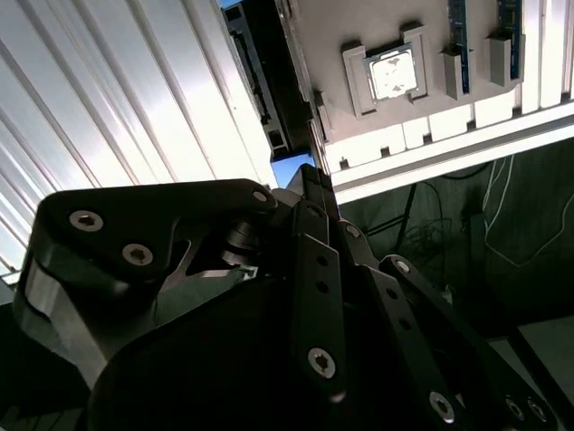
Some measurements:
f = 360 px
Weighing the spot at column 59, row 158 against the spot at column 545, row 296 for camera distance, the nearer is the spot at column 59, row 158.
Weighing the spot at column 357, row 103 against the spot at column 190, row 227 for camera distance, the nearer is the spot at column 190, row 227.
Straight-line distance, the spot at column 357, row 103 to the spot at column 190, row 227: 0.239 meters.
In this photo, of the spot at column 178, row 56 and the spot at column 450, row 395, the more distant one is the spot at column 178, row 56.
